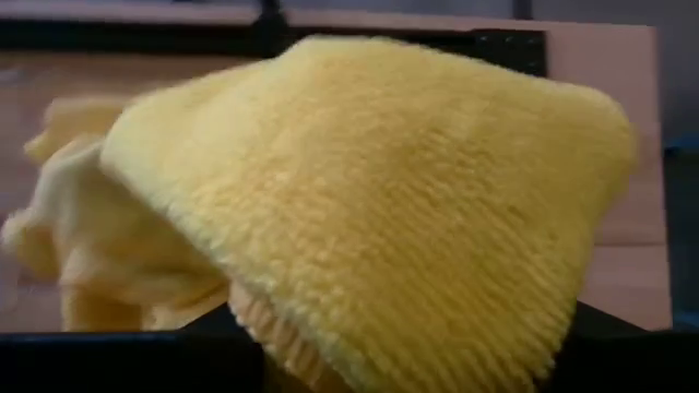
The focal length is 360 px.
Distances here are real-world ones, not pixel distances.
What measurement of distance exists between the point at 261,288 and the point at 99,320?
0.169 meters

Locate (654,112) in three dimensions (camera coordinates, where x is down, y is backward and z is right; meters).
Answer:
(-0.077, -0.318, 0.272)

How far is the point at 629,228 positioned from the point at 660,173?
59mm

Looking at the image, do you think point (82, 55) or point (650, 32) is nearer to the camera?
point (82, 55)

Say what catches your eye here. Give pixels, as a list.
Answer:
- yellow towel (371, 187)

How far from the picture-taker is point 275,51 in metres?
0.284

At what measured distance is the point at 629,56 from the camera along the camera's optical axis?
0.321 m

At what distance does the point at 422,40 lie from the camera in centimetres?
30.1

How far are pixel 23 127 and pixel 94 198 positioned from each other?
0.640 ft

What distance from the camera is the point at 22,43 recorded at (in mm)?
273

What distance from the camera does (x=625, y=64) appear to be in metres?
0.320

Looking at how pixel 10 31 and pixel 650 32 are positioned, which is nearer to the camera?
pixel 10 31

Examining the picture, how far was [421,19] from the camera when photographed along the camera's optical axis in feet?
1.000

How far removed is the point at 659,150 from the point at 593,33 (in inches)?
4.77

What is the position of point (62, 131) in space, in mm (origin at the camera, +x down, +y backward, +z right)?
(-33, -174, -145)

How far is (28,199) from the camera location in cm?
27.0

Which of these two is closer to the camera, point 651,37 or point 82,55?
point 82,55

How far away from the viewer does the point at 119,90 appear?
283 millimetres
